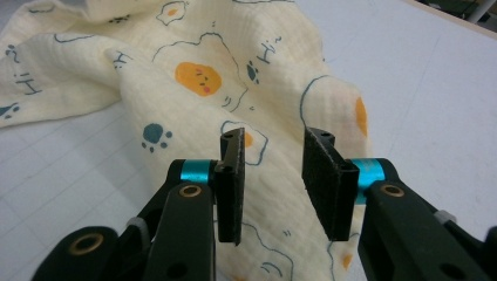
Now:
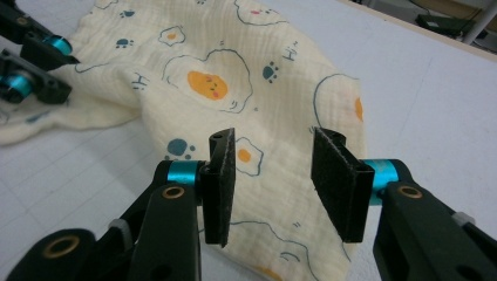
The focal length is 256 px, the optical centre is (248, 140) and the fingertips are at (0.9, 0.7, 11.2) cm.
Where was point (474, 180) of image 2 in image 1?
[480, 167]
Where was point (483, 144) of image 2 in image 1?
[490, 128]
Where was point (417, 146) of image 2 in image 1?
[423, 131]
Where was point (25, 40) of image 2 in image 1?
out of view
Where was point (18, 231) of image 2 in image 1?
out of view
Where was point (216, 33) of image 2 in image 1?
[210, 11]
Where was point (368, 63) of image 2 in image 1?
[372, 43]
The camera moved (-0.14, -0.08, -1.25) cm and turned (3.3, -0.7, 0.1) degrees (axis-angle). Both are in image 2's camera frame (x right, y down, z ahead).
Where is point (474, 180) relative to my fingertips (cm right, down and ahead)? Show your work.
In image 1: (480, 167)
Lens distortion: small
Without the rotation = (480, 167) rotated by (-3.3, 0.7, -0.1) degrees = (488, 182)
Parallax in x = 488 - 474 = 14 px
Pixels from centre = 488 - 248 = 240 px
Depth = (focal length · move right - pixels from centre · move ahead) / parallax = (256 · (-0.14) - 240 · (-1.25)) / 14 = (-35.84 - (-300)) / 14 = 264.16 / 14 = 18.9 cm
Right of the camera ≈ 16.9 cm
Down from the camera ≈ 3.0 cm
Offset = (right, down, depth) - fingertips = (16.9, 3.0, 18.9) - (0.9, 0.7, 11.2) = (16.0, 2.3, 7.7) cm
If I closed now, would that point be between the fingertips? no
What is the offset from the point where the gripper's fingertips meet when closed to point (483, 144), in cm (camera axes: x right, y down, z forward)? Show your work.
In image 1: (490, 128)
Lens distortion: small
Without the rotation = (490, 128) rotated by (-3.3, 0.7, -0.1) degrees = (496, 142)
Parallax in x = 496 - 483 = 13 px
Pixels from centre = 496 - 248 = 248 px
Depth = (focal length · move right - pixels from centre · move ahead) / parallax = (256 · (-0.14) - 248 · (-1.25)) / 13 = (-35.84 - (-310)) / 13 = 274.16 / 13 = 21.1 cm
Right of the camera ≈ 19.6 cm
Down from the camera ≈ 0.4 cm
Offset = (right, down, depth) - fingertips = (19.6, 0.4, 21.1) - (0.9, 0.7, 11.2) = (18.7, -0.3, 9.9) cm
If I closed now, would that point be between the fingertips? no
